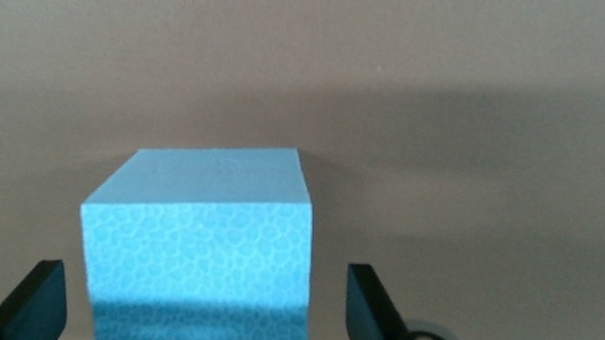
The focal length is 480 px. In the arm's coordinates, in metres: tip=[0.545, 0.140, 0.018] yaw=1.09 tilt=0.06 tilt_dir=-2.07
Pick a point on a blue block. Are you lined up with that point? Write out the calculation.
Blue block: pixel (196, 235)
Where the gripper would land: (210, 274)
Offset right in the picture ≈ 0.001 m
Offset up in the picture ≈ 0.030 m
Picture right, in the arm's axes = (cos(yaw), sin(yaw)) = (cos(1.09), sin(1.09)) = (0.462, 0.887)
Picture up, in the arm's axes = (-sin(yaw), cos(yaw)) = (-0.887, 0.462)
Move = offset right * picture right + offset up * picture up = 0.001 * (0.462, 0.887) + 0.030 * (-0.887, 0.462) = (-0.026, 0.015) m
Target = tip + move = (0.545, 0.140) + (-0.026, 0.015) = (0.519, 0.155) m
Distance to move = sqrt((-0.026)^2 + 0.015^2) = 0.030 m
Lined up (within 0.02 m)? 0.030 >= 0.02, so no
